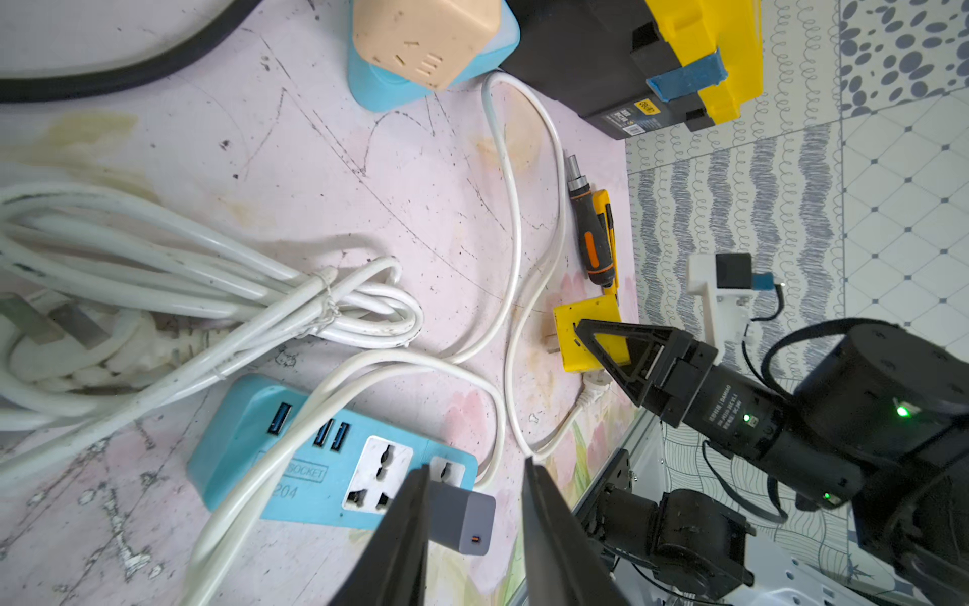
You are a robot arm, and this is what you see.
Does the screwdriver @ [590, 237] appear on the left or right relative to the tool tip? -> right
Up or down, going by the wrist camera, to point the end effector at the grey plug @ [463, 519]? -> down
Tool tip moves 200 mm along its heading. Still short of the screwdriver @ [590, 237] afterwards? True or false? -> true
Which direction, left or right, aligns the end effector with the yellow socket cube @ [579, 358]? -> right
